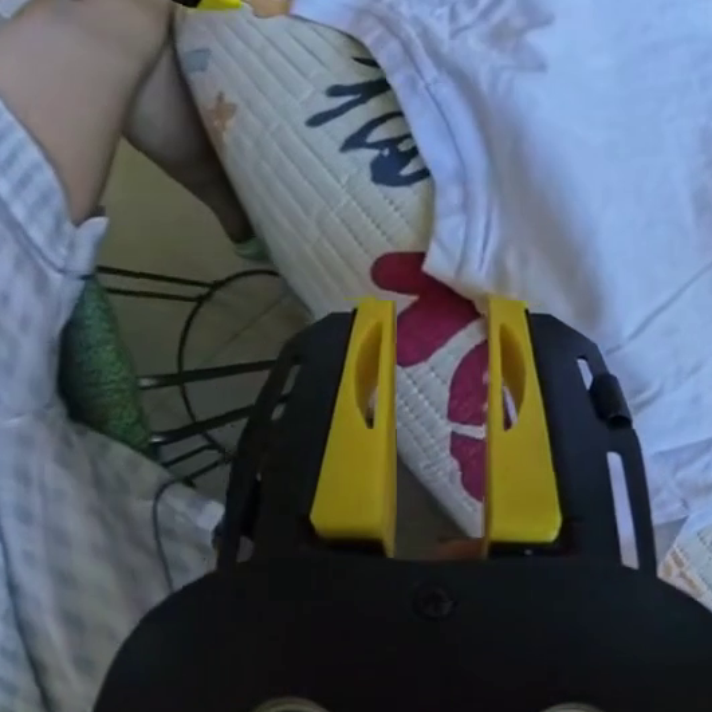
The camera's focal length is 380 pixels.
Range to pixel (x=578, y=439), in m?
About 0.068 m

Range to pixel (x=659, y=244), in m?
About 0.152 m

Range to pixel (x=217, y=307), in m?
About 0.860 m

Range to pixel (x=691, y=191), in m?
About 0.143 m

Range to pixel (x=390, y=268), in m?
About 0.198 m

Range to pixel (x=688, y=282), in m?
About 0.148 m

